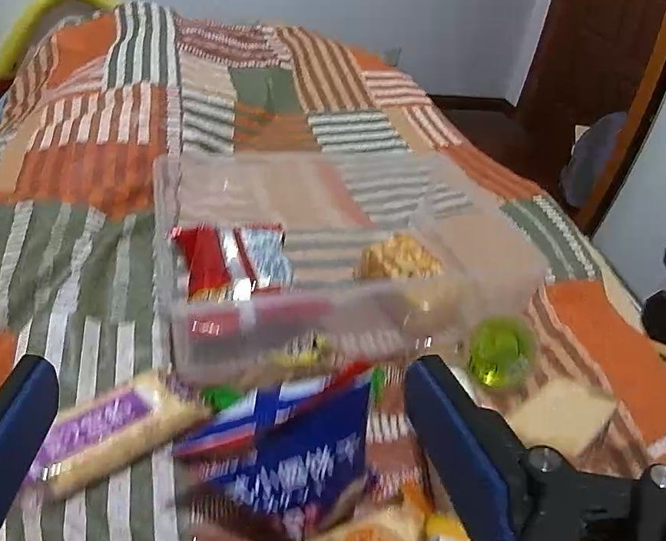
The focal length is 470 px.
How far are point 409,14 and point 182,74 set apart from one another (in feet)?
4.994

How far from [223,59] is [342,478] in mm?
657

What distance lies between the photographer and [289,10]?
5.010 feet

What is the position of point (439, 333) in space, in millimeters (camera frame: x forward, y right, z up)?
(327, 76, -44)

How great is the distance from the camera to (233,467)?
184 millimetres

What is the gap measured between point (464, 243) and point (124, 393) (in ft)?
0.948

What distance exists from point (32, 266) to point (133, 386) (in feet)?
0.437

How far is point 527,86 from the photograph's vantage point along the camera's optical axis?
221.7cm

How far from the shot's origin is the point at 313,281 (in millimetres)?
365

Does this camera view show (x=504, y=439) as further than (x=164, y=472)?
No

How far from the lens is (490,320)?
0.324 metres

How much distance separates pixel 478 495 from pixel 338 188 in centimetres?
34.8

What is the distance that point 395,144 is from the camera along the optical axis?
640 mm

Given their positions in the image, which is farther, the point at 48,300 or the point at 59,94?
the point at 59,94

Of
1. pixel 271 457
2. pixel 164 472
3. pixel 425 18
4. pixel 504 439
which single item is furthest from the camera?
pixel 425 18

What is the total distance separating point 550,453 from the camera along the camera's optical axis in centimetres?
8.0

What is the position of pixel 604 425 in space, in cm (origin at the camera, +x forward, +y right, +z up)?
(23.3, 16.3, -9.1)

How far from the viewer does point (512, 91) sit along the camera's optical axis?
2316 mm

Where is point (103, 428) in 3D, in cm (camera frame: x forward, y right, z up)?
(21.8, -11.7, -8.6)

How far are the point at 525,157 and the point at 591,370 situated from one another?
6.433ft

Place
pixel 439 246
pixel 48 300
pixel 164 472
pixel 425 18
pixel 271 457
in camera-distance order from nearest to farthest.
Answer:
pixel 271 457 < pixel 164 472 < pixel 48 300 < pixel 439 246 < pixel 425 18

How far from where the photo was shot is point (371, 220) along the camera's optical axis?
446mm

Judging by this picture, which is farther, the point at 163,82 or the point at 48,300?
the point at 163,82
